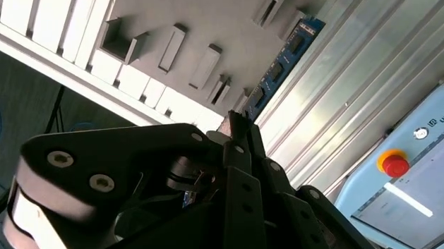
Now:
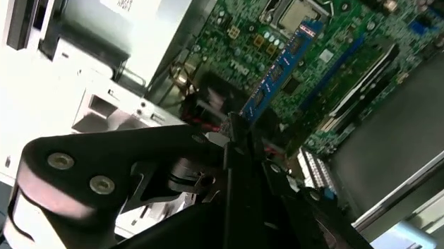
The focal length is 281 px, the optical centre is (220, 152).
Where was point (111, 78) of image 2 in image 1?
out of view
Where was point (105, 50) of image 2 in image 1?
out of view
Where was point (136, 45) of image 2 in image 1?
out of view
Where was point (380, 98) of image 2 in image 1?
out of view
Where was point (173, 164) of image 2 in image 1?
on the gripper
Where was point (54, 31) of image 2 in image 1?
out of view
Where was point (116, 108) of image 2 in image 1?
out of view
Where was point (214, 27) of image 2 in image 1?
out of view
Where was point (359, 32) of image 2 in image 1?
out of view
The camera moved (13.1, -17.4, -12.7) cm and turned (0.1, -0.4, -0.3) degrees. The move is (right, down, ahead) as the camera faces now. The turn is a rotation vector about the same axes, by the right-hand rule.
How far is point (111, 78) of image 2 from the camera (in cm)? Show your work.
In image 1: out of view, so can't triangulate
Depth by eye ≈ 21.5 cm
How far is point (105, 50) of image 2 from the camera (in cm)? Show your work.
In image 1: out of view, so can't triangulate
Depth by eye ≈ 21.0 cm
